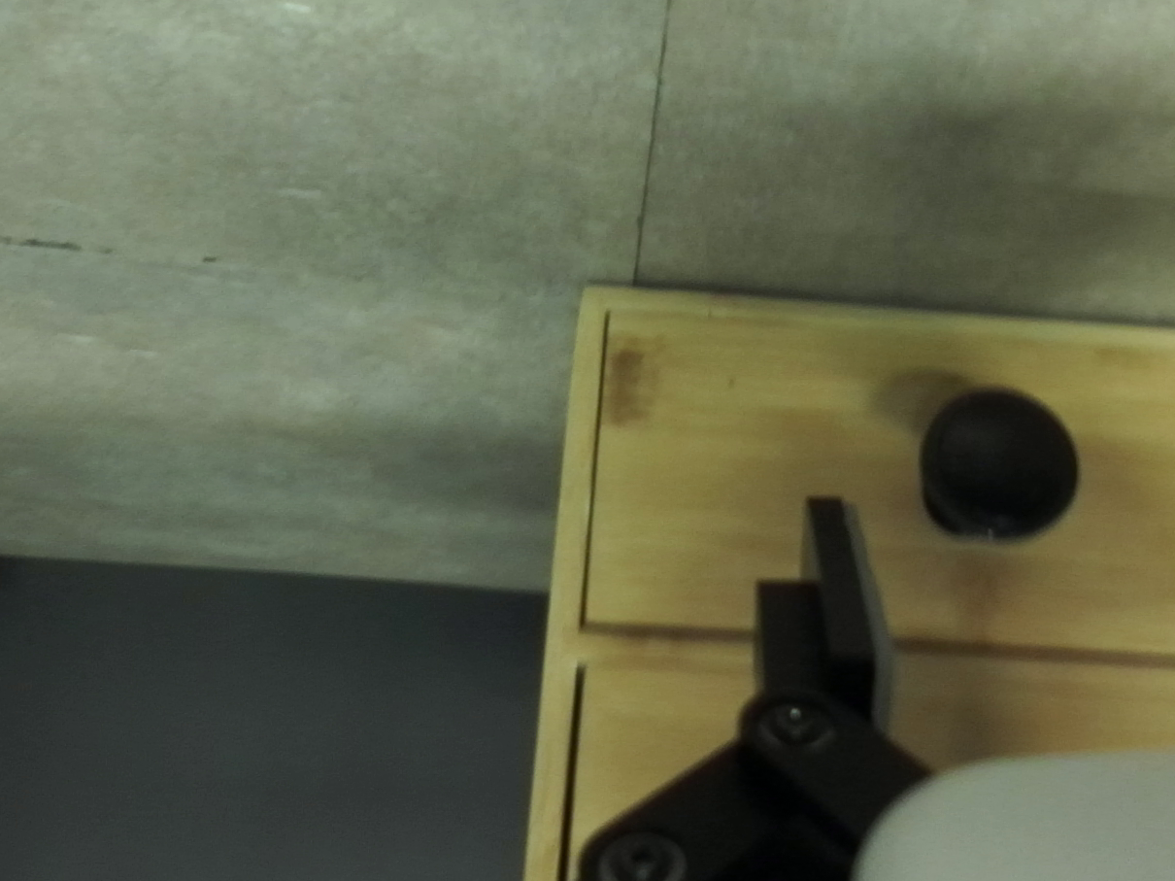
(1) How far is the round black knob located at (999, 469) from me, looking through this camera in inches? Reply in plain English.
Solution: I'd say 7.8 in.
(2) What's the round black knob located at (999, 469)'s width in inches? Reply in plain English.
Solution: Probably around 1.2 in.
